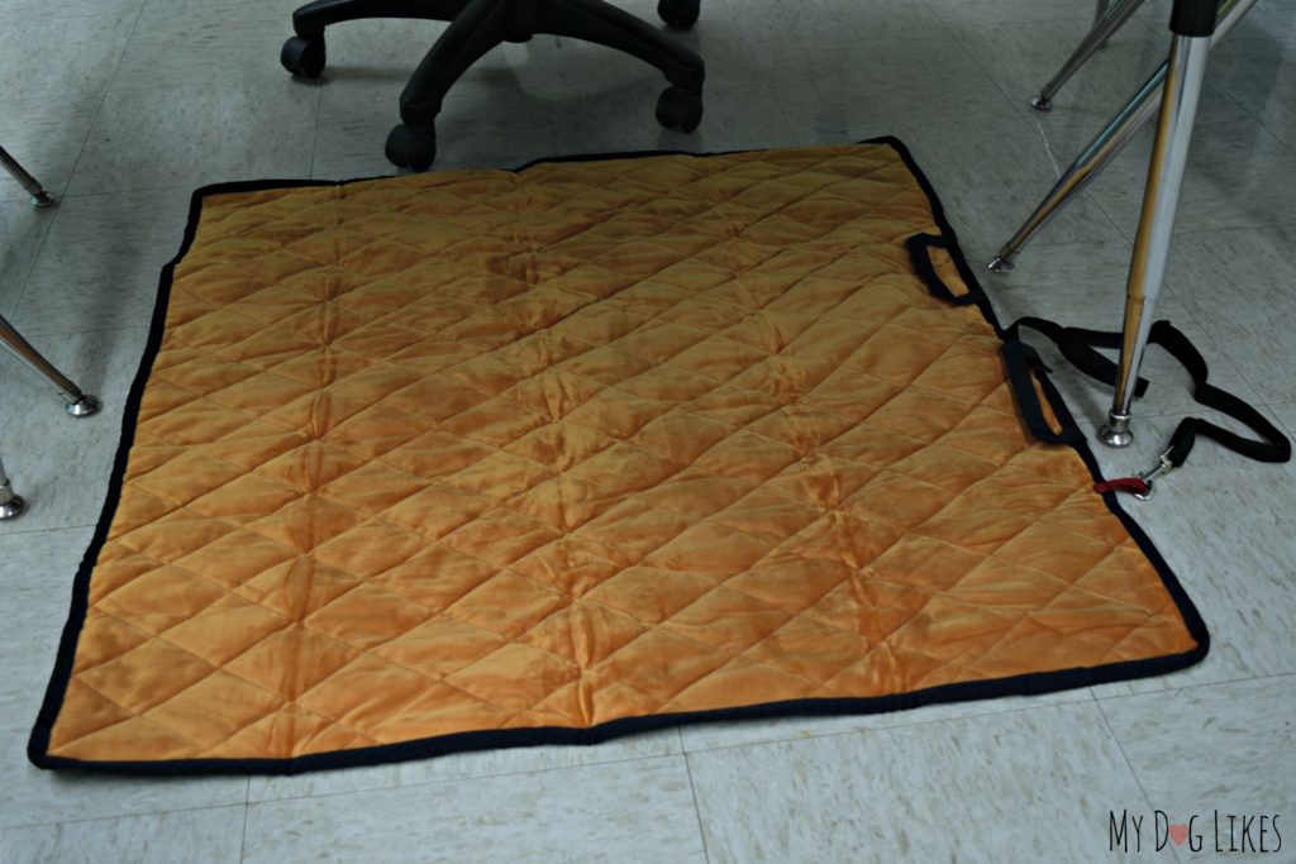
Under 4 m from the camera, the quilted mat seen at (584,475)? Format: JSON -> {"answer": true}
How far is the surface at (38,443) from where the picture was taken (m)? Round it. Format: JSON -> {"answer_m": 1.8}
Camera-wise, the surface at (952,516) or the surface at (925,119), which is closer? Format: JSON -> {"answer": "surface at (952,516)"}
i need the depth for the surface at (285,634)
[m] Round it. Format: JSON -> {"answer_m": 1.6}
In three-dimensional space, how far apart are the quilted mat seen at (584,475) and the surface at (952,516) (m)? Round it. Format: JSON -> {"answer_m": 0.3}
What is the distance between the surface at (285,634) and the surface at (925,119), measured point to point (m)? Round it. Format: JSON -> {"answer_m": 1.1}
